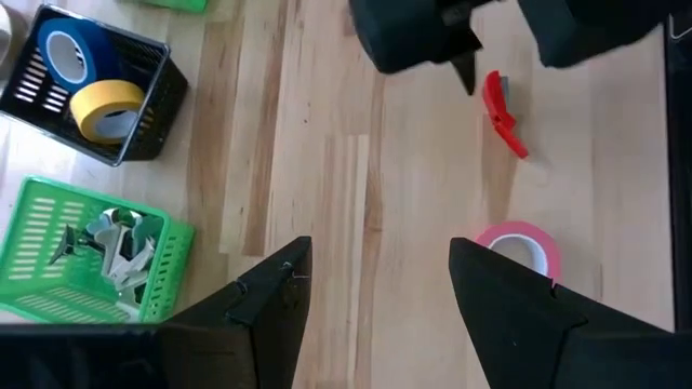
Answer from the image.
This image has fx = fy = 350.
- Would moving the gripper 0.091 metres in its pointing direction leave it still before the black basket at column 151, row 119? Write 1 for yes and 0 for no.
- 1
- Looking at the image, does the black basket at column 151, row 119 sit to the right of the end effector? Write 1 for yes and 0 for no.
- 0
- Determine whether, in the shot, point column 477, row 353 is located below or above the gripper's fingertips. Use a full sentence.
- Point column 477, row 353 appears below the gripper's fingertips in the shot.
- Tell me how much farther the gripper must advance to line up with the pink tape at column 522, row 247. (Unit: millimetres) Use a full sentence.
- Looking down the gripper's axis, the fingertips are behind the pink tape at column 522, row 247 by 147 millimetres.
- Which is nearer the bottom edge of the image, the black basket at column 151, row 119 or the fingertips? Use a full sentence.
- The fingertips are nearer the bottom of the image than the black basket at column 151, row 119.
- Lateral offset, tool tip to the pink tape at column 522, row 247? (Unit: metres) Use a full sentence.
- Lining my fingers up with the pink tape at column 522, row 247 takes a sideways move of 0.126 metres to the right.
